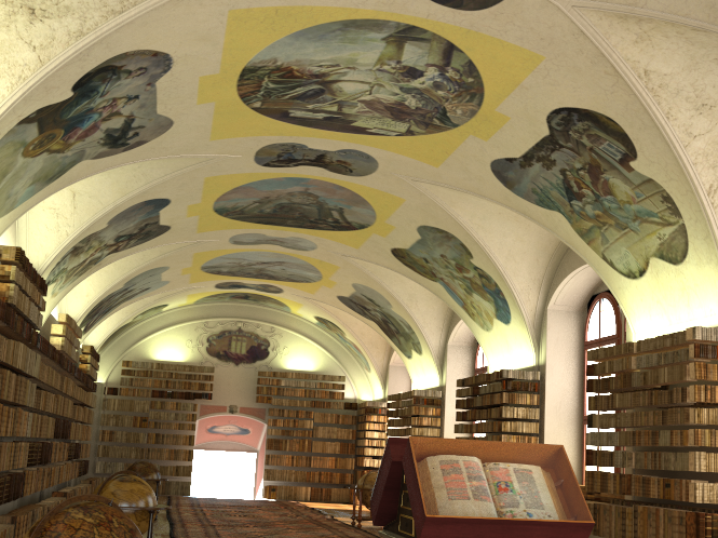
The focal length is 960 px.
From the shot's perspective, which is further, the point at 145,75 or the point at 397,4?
the point at 145,75

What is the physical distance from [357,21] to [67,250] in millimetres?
9630

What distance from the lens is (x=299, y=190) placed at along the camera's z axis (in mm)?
21265

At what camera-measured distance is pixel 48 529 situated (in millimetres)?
6492

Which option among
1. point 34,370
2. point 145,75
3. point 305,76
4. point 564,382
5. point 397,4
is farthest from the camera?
point 564,382

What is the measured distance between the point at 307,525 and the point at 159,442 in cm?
1324

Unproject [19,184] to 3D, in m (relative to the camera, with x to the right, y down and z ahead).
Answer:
(-4.99, -1.25, 14.31)

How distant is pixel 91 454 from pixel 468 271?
64.2 feet

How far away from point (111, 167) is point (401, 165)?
5.39 m

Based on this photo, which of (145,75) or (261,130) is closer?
(145,75)

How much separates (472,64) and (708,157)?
3553 mm

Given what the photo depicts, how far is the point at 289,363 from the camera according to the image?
37.8 meters

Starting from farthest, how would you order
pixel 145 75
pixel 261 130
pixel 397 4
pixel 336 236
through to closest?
pixel 336 236, pixel 261 130, pixel 145 75, pixel 397 4

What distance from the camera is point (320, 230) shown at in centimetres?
2468

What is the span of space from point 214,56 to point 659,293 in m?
8.06

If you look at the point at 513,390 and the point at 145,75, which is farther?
the point at 513,390

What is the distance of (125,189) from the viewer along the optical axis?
744 inches

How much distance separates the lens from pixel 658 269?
50.7 ft

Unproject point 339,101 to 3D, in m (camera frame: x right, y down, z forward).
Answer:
(-0.31, -2.75, 15.74)

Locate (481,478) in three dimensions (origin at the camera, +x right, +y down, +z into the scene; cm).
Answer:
(89, 152, 693)

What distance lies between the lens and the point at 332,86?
1514cm

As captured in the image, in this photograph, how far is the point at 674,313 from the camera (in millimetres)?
15446

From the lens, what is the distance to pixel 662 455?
1390 cm
